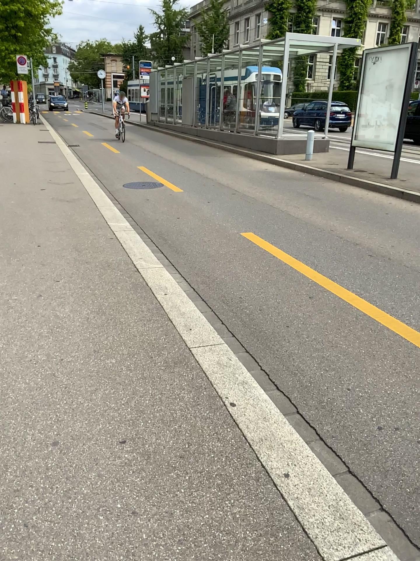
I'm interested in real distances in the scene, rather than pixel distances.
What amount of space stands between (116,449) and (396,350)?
192cm

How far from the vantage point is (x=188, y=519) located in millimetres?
1652

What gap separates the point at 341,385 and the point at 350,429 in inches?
14.9

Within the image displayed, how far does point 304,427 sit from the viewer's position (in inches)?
91.3

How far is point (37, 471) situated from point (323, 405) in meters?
1.45

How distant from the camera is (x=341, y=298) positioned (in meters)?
3.82

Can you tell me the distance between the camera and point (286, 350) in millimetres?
3031

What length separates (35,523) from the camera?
1.61 meters

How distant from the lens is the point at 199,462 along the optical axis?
1.92 metres

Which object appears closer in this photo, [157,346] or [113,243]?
[157,346]

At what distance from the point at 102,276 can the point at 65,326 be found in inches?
37.7

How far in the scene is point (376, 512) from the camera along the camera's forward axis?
185 cm

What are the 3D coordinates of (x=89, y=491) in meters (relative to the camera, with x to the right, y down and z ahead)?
(-0.46, 0.80, 1.75)

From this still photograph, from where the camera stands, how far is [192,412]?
2240 mm

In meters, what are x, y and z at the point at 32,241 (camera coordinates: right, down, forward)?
(-1.77, -0.38, 4.63)

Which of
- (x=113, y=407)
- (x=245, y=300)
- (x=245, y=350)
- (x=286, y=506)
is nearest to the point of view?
(x=286, y=506)

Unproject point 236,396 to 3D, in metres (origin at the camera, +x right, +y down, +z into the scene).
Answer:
(0.13, 0.60, 2.38)

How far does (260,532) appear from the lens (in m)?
1.62

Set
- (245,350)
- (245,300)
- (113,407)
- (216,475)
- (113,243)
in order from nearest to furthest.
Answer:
(216,475) < (113,407) < (245,350) < (245,300) < (113,243)

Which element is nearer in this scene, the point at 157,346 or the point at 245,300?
the point at 157,346

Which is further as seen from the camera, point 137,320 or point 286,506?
point 137,320

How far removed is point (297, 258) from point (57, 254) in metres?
2.36

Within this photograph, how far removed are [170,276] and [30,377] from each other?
1857 mm
